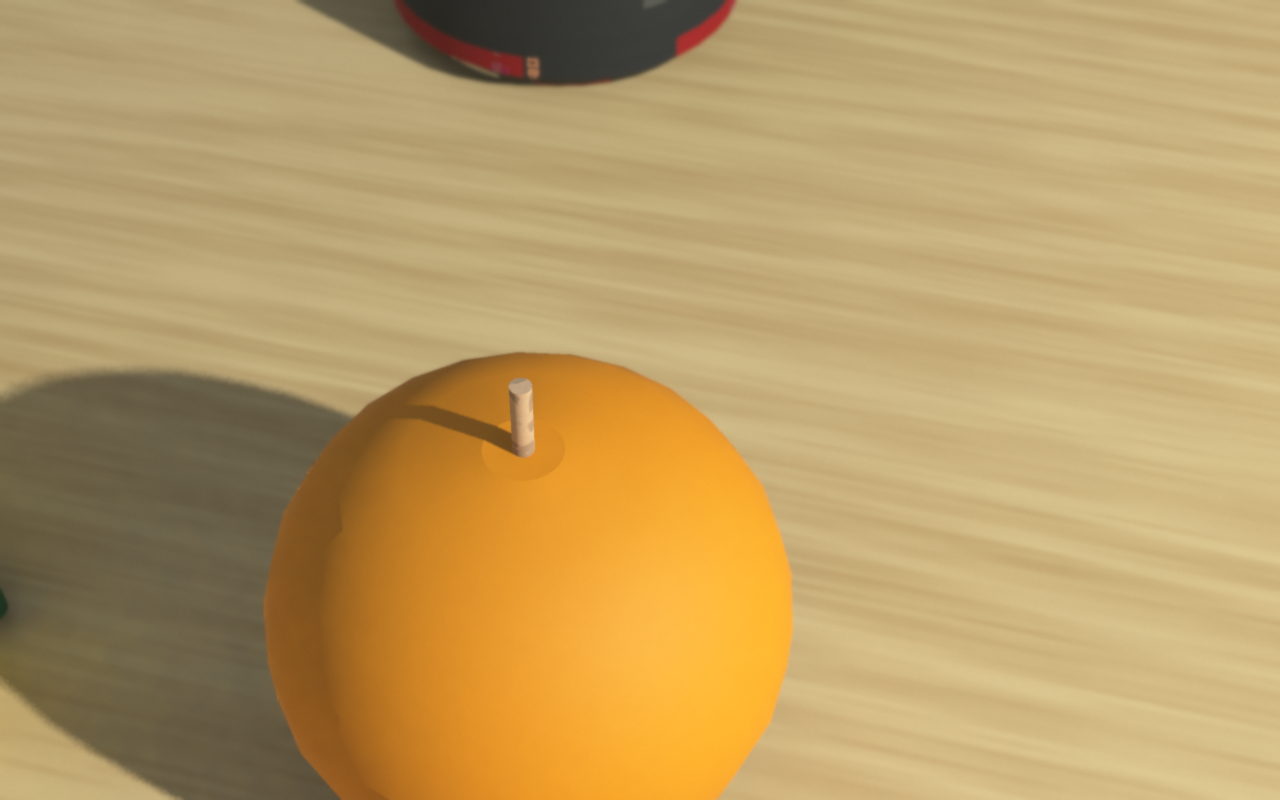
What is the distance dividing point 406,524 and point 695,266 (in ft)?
0.412

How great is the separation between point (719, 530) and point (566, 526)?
1.9cm

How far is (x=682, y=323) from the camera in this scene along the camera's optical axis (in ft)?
0.932

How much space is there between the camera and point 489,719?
0.573ft

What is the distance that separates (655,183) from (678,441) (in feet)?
0.418

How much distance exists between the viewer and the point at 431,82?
13.00 inches

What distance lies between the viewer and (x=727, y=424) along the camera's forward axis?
10.56 inches

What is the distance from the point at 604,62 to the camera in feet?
1.050

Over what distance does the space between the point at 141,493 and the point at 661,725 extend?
0.113 metres

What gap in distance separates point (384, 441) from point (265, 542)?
0.069 meters

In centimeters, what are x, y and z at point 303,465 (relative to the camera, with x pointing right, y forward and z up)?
(-5.3, 26.1, -1.0)

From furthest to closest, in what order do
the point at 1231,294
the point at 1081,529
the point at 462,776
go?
the point at 1231,294 → the point at 1081,529 → the point at 462,776

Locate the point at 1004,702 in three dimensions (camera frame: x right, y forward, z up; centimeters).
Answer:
(5.1, 23.3, -4.3)

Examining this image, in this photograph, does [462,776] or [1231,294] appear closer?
[462,776]

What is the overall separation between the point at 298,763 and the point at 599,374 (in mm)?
72

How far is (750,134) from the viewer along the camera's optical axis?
32.1cm

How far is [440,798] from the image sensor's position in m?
0.180

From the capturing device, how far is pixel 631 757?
0.587 feet

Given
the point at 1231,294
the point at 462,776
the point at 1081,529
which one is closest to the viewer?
the point at 462,776

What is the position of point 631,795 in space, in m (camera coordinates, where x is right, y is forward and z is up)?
(-0.001, 0.182, -0.044)

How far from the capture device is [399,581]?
0.581 ft

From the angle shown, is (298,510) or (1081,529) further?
(1081,529)

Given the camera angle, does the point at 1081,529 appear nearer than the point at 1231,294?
Yes
